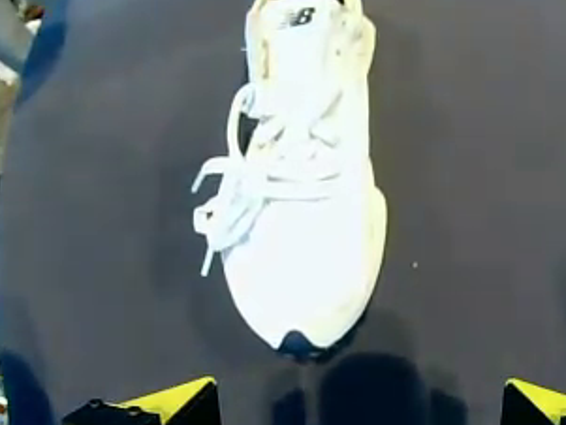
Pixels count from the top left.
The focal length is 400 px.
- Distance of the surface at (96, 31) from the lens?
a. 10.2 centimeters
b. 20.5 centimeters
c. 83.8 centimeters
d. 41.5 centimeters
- d
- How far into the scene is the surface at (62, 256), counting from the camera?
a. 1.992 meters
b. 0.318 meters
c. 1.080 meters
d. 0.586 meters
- b
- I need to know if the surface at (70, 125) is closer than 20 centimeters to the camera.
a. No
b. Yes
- a
